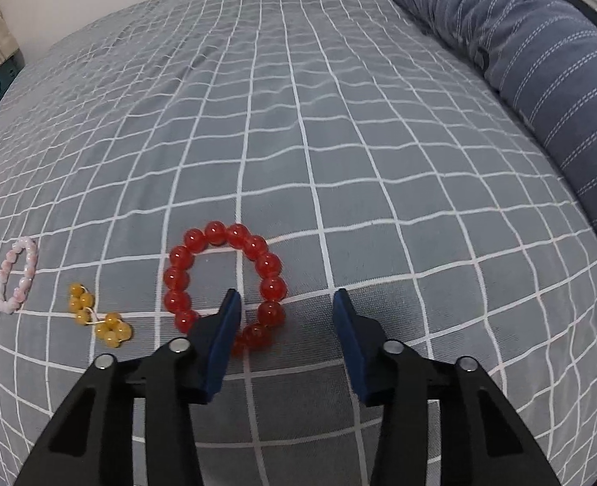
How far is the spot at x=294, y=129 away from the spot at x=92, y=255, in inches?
7.4 in
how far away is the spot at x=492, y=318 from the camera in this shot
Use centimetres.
12.4 cm
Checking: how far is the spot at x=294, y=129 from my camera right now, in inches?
8.0 in
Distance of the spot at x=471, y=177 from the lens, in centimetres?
17.7 cm
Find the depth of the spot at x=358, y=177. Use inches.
6.9 in
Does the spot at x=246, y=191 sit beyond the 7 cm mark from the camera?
Yes
